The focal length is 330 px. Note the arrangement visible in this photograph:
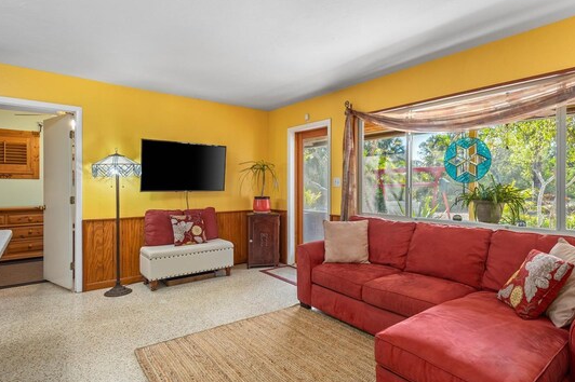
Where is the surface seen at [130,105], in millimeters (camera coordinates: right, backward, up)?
(-2002, -4368, 1101)

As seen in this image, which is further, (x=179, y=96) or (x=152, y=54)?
(x=179, y=96)

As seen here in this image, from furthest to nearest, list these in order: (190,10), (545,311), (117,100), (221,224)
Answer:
(221,224)
(117,100)
(190,10)
(545,311)

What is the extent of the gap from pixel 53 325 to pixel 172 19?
281 cm

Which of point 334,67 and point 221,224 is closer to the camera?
point 334,67

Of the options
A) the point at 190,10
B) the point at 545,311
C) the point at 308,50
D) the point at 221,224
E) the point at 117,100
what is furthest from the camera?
the point at 221,224

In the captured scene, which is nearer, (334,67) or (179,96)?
(334,67)

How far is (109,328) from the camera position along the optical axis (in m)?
2.99

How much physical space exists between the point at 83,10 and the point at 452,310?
3.21 m

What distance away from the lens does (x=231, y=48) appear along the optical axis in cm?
307

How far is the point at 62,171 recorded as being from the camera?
416 centimetres

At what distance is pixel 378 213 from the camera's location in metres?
3.92

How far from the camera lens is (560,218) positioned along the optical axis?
2.50 meters

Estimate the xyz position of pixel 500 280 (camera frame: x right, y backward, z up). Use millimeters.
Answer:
(1550, -2345, -646)

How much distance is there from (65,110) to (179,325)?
2.80 m

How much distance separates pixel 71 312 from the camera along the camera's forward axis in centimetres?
339

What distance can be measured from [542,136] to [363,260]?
1.86 metres

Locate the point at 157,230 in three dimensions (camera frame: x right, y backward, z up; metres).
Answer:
(-1.64, -4.33, -0.50)

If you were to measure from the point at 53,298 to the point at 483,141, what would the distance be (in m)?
4.74

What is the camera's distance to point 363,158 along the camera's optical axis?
407 centimetres

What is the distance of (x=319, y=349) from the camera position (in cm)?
250

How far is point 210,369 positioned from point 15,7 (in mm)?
2860

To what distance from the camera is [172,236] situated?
440 cm
